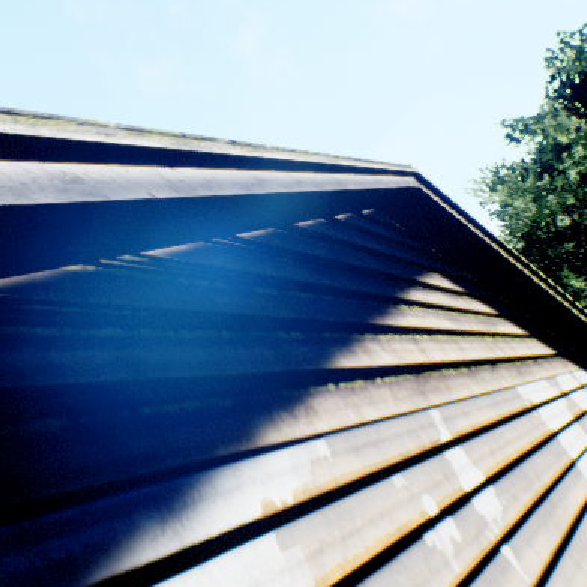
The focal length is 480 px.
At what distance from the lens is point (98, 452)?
138cm

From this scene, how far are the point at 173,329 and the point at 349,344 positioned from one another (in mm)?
1295

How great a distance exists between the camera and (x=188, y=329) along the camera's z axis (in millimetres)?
1954

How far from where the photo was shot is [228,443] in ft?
5.81

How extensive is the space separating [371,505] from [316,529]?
401mm

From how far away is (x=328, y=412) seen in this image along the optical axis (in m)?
2.34

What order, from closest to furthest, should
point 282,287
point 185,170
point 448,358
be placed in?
point 185,170
point 282,287
point 448,358

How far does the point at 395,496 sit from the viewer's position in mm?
2336

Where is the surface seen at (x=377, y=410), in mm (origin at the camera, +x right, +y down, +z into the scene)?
(426, 589, 2682)

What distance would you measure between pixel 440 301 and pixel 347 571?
3418 mm

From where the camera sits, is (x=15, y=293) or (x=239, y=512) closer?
(x=15, y=293)

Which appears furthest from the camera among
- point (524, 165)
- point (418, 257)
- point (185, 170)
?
point (524, 165)

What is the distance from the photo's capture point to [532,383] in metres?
5.37

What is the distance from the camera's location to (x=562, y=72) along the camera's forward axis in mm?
63537

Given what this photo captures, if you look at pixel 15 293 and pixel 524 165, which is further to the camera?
pixel 524 165

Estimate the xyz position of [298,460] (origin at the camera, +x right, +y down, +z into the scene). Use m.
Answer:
(0.01, 0.63, 1.99)

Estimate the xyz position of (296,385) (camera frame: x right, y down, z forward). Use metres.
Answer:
(0.00, 0.40, 2.28)

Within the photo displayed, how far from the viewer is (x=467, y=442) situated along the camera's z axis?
3272 mm

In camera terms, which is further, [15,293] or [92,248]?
[92,248]

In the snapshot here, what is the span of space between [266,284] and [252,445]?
0.98 m

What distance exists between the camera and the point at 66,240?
1502 millimetres

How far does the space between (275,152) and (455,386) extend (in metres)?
2.39

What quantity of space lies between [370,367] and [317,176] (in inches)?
45.0
